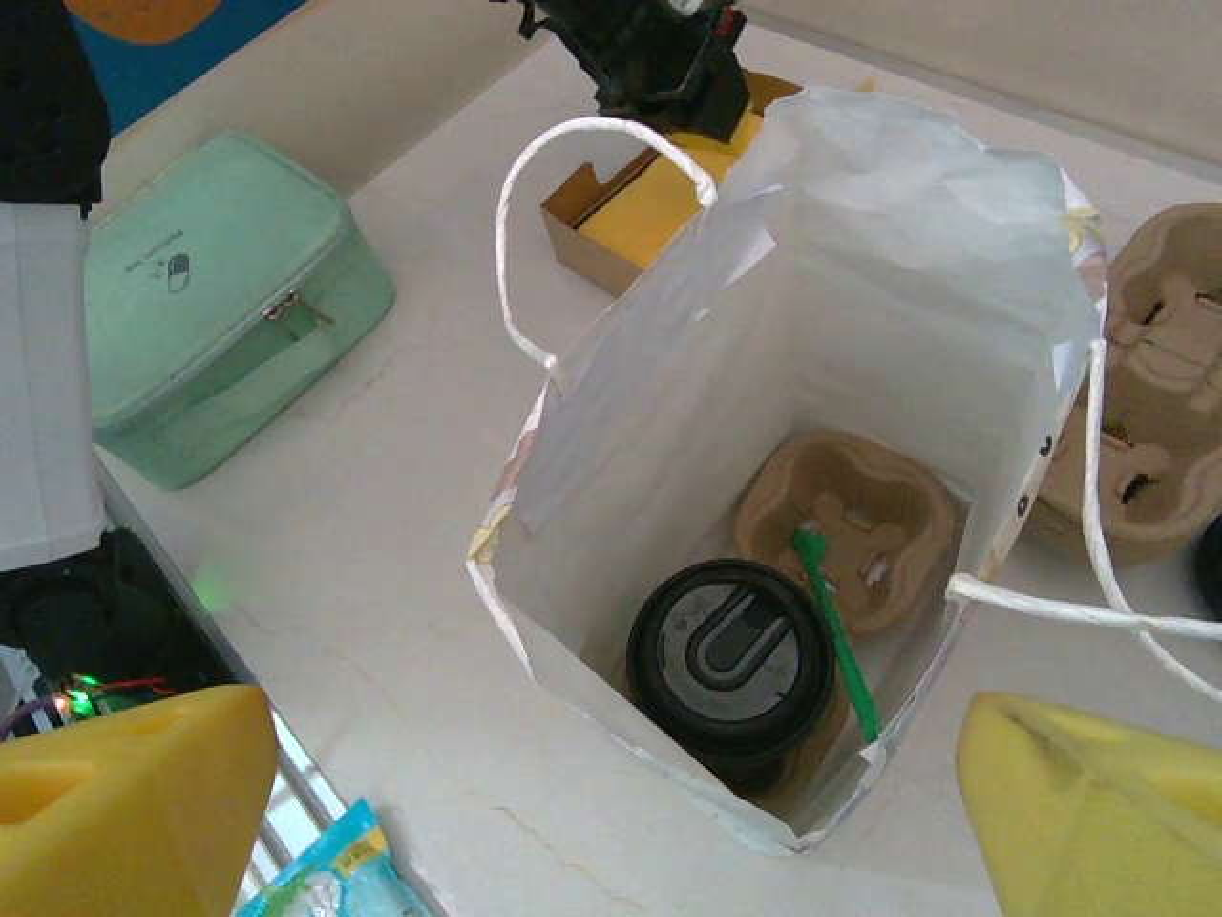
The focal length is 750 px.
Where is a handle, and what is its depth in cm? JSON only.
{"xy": [707, 190], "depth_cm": 24.3}
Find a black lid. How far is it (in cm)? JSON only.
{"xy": [732, 658], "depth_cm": 31.3}
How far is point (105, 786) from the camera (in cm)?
6.7
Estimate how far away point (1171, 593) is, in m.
0.406
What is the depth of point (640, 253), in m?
0.581
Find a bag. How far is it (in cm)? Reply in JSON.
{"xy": [235, 277], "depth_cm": 55.3}
